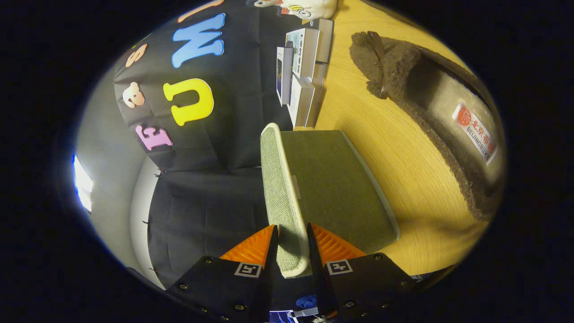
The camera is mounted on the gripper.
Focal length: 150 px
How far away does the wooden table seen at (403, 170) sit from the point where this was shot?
155 millimetres
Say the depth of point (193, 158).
931 millimetres
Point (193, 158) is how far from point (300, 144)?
1016 millimetres
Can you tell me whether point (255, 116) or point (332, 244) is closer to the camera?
point (332, 244)
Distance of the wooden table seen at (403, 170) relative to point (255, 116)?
772 millimetres
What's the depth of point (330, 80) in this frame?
284 millimetres
